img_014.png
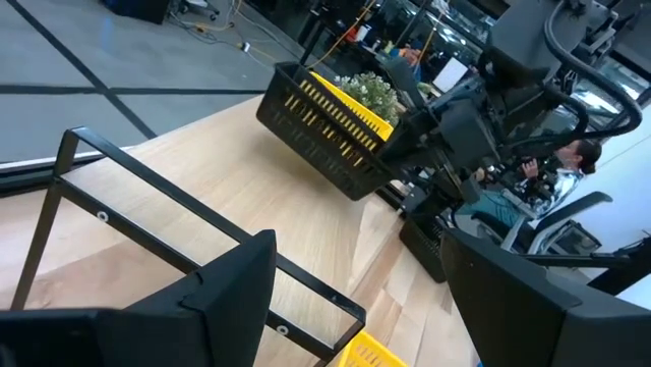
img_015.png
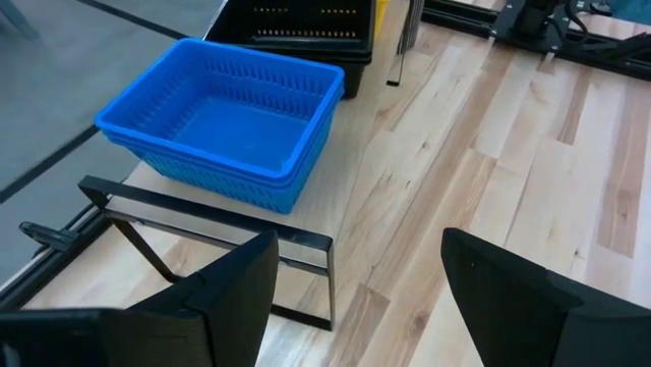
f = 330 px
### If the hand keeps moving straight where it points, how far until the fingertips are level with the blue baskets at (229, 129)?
Looks like 8.1 inches.

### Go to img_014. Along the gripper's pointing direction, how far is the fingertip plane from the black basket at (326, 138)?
9.1 inches or so.

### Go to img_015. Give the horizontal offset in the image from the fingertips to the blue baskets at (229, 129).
That's 4.0 inches left.

